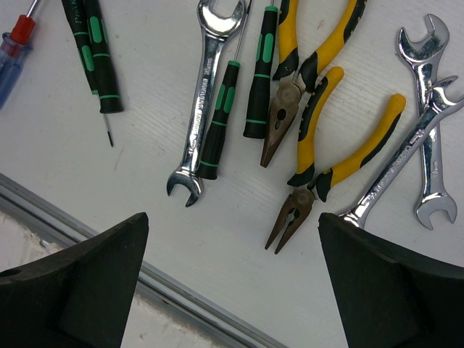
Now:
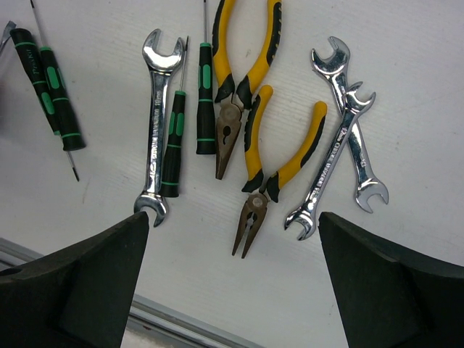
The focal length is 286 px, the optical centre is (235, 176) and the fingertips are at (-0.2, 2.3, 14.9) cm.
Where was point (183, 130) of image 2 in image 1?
[232, 106]
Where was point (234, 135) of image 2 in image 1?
[289, 120]
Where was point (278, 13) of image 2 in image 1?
out of view
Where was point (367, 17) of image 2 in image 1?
out of view
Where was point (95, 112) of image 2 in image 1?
[136, 74]
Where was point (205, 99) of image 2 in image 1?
[262, 75]
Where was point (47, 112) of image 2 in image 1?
[86, 67]
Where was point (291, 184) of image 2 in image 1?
[343, 184]
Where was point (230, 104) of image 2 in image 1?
[290, 84]
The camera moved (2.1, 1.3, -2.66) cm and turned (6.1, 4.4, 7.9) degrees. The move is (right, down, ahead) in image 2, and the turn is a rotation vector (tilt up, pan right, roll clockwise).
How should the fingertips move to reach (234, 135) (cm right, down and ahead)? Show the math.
In image 1: (289, 120)
Lens distortion: small
With the camera's turn undone = (289, 120) rotated by (-6.1, -4.4, -7.9) degrees = (260, 146)
Parallax in x = 260 - 234 = 26 px
Pixels from centre = 260 - 235 = 25 px
Depth = (focal length · move right - pixels from centre · move ahead) / parallax = (286 · 2.1 - 25 · (-2.66)) / 26 = (600.6 - (-66.5)) / 26 = 667.1 / 26 = 25.7 cm
Right of the camera = (x - centre x) · depth / focal length = (234 - 235) · 25.7 / 286 = -0.1 cm
Down from the camera = (y - centre y) · depth / focal length = (135 - 176) · 25.7 / 286 = -3.7 cm
From the fingertips = (right, down, depth) - fingertips = (-0.1, -3.7, 25.7) - (-0.2, 2.3, 14.9) = (0.1, -6.0, 10.8) cm
Between the fingers? no
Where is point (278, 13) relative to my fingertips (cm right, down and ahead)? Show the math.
In image 1: out of view, so can't triangulate
Estimated depth ≈ 23.7 cm
Right of the camera = (x - centre x) · depth / focal length = (278 - 235) · 23.7 / 286 = 3.6 cm
Down from the camera = (y - centre y) · depth / focal length = (13 - 176) · 23.7 / 286 = -13.5 cm
From the fingertips = (right, down, depth) - fingertips = (3.6, -13.5, 23.7) - (-0.2, 2.3, 14.9) = (3.8, -15.8, 8.8) cm
Between the fingers? no
